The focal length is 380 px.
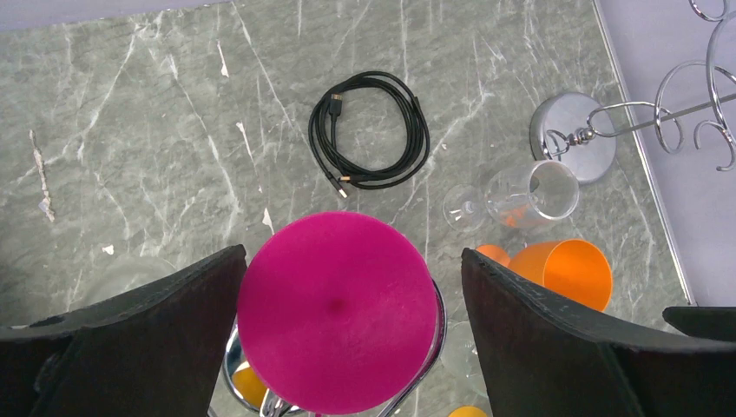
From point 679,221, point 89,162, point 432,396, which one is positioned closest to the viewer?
point 89,162

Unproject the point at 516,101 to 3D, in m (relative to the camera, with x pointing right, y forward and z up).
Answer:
(0.228, 0.569, 0.167)

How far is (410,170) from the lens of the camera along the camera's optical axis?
1.693ft

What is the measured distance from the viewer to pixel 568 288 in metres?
0.42

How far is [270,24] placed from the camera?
49.0 centimetres

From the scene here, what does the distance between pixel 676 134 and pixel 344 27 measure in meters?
0.56

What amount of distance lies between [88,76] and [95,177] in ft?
0.40

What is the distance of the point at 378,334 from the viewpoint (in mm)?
142

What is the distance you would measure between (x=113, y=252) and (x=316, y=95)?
0.31 m

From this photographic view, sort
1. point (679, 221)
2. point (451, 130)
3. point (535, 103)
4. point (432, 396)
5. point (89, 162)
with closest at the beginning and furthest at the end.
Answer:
1. point (89, 162)
2. point (432, 396)
3. point (451, 130)
4. point (535, 103)
5. point (679, 221)

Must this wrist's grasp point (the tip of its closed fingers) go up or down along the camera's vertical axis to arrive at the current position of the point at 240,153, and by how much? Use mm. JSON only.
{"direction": "up", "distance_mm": 89}

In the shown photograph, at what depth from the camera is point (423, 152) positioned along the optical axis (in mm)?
523

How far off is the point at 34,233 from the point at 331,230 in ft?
1.44

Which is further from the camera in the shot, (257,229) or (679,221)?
(679,221)

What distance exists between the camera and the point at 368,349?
0.14 metres

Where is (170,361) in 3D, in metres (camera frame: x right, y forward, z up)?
(-0.050, 0.094, -0.038)

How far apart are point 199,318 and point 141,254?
38.3cm

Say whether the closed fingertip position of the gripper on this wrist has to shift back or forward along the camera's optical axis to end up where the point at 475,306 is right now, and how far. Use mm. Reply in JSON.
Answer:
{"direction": "back", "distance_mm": 20}

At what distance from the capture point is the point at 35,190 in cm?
41.1

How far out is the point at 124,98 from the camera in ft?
1.45

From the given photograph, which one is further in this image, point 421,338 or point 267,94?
point 267,94

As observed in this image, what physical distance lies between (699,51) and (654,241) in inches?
11.47

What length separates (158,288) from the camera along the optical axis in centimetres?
9.8

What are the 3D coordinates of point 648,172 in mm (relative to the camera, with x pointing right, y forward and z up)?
(469, 616, 64)

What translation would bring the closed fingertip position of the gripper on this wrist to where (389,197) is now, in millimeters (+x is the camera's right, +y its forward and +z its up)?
(36, 356, 35)

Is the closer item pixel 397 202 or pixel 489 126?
pixel 397 202

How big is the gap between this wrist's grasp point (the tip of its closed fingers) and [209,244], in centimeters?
35.0
